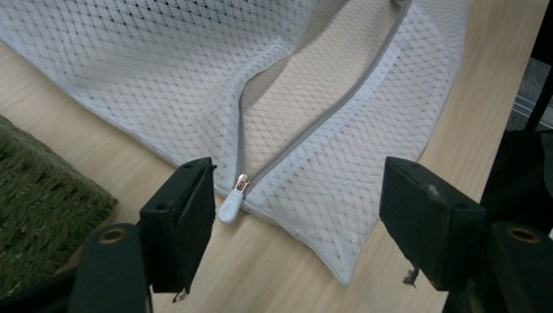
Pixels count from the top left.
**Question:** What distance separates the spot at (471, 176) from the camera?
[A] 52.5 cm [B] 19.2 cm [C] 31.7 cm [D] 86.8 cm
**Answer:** [B]

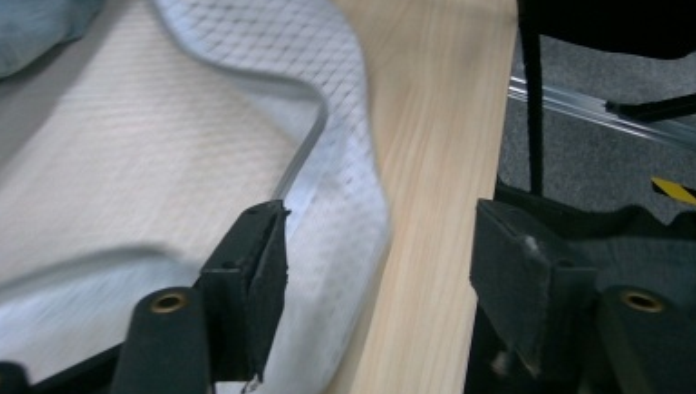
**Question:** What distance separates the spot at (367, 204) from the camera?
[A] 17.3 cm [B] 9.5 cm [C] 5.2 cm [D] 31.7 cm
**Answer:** [A]

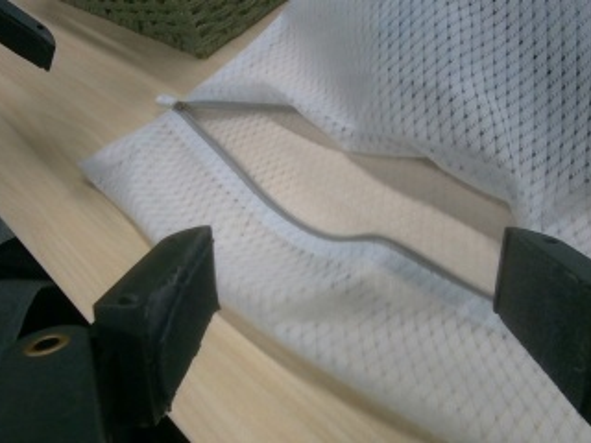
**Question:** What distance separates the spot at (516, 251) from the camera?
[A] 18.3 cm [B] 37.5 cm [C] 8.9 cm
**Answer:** [C]

